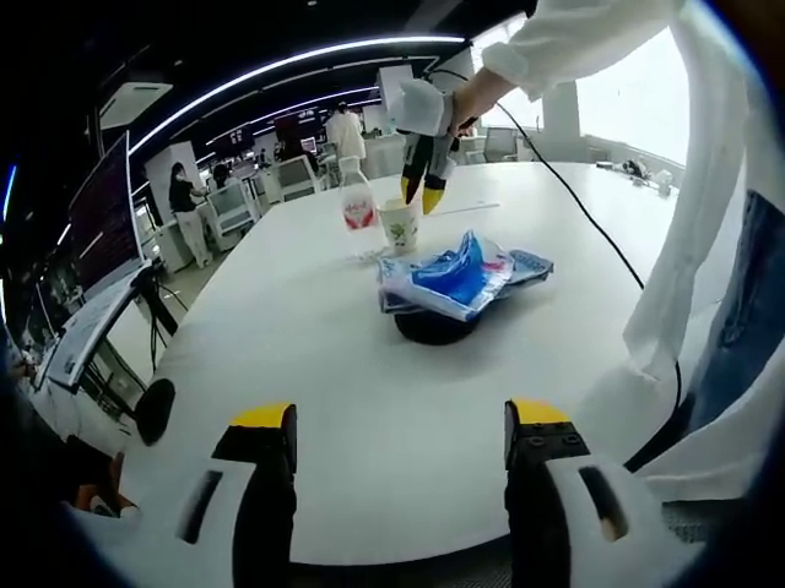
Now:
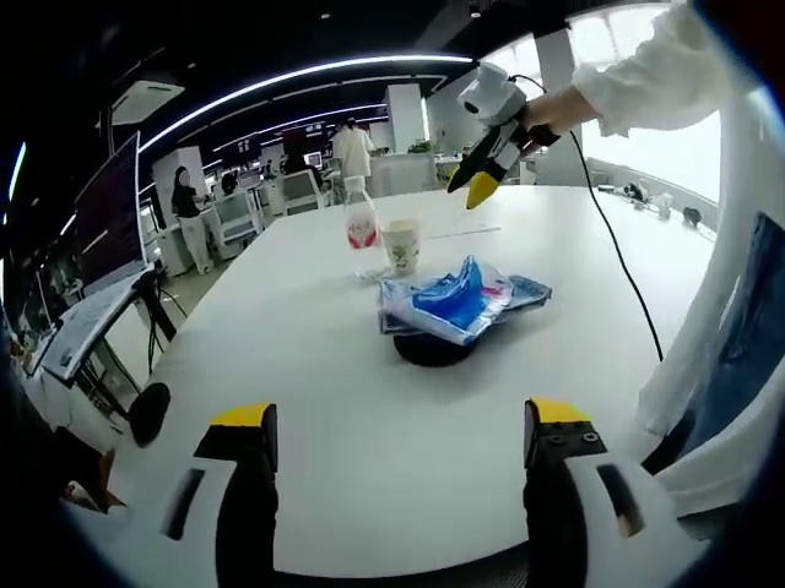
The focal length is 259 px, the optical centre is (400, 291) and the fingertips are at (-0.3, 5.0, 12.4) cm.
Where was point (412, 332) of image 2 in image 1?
[414, 310]
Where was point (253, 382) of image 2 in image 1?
[257, 372]
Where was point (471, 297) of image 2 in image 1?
[472, 272]
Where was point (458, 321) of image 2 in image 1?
[460, 297]
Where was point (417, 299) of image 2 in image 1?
[417, 276]
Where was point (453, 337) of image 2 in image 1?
[455, 313]
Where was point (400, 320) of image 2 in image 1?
[401, 298]
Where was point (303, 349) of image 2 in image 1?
[305, 334]
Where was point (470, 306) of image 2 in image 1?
[471, 282]
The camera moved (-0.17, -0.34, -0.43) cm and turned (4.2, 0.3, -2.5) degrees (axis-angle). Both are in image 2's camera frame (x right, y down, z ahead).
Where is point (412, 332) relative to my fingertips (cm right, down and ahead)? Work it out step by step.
In image 1: (414, 310)
Lens distortion: small
Corrected for the turn = (414, 310) rotated by (-4.2, -0.3, 2.5) degrees = (411, 330)
Disparity in y = 330 − 332 = -2 px, too small to triangulate
Depth by eye ≈ 27.2 cm
Right of the camera = (x − centre x) × depth / focal length = (412 − 400) × 27.2 / 259 = 1.3 cm
Down from the camera = (y − centre y) × depth / focal length = (332 − 291) × 27.2 / 259 = 4.3 cm
From the fingertips = (right, down, depth) − fingertips = (1.3, 4.3, 27.2) − (-0.3, 5.0, 12.4) = (1.6, -0.7, 14.8) cm
Would closing now pinch that exact spot? no
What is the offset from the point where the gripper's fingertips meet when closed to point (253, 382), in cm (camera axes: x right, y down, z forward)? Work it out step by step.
In image 1: (257, 372)
Lens distortion: too large to triangulate
Depth by eye ≈ 26.4 cm
Right of the camera ≈ -18.0 cm
Down from the camera ≈ 11.1 cm
From the fingertips = (right, down, depth) − fingertips = (-18.0, 11.1, 26.4) − (-0.3, 5.0, 12.4) = (-17.7, 6.1, 14.0) cm
Would closing now pinch that exact spot? no
